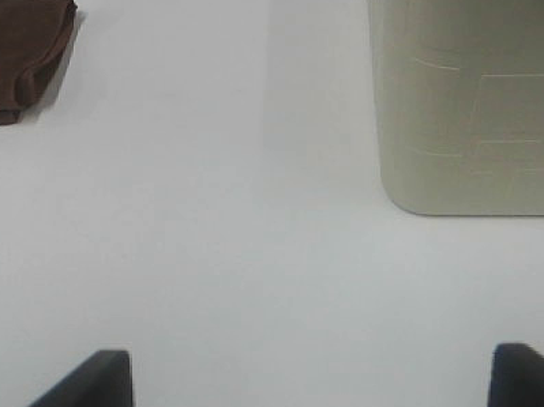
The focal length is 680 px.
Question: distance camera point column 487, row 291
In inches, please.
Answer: Approximately 16.3 in

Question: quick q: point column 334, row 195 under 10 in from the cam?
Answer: Nope

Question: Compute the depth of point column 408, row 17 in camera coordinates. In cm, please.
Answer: Approximately 33.8 cm

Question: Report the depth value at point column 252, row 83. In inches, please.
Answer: Approximately 21.9 in

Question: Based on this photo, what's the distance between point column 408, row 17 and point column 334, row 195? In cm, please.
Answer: Approximately 16.2 cm

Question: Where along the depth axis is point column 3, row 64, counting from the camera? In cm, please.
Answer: Approximately 55.6 cm

